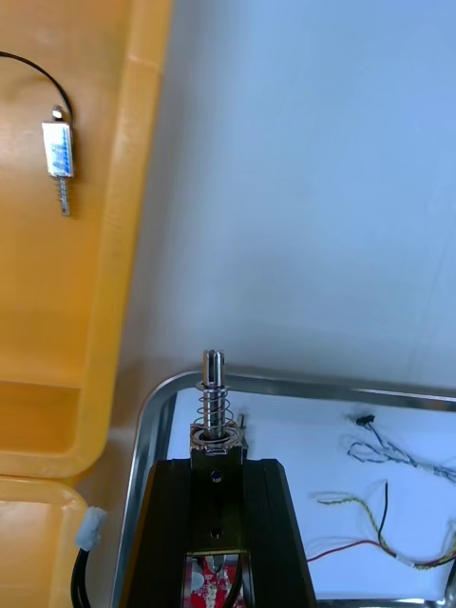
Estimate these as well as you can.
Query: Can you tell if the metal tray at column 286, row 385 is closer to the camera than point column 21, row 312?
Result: No.
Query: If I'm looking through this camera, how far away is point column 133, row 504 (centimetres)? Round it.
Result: 26 cm or so.
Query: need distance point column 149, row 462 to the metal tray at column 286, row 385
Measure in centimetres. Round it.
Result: It's about 11 cm.
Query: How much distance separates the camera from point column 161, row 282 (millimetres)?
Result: Estimated at 255 mm.
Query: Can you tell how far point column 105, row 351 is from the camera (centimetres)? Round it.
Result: 19 cm.
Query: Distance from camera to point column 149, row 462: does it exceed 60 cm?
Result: No.
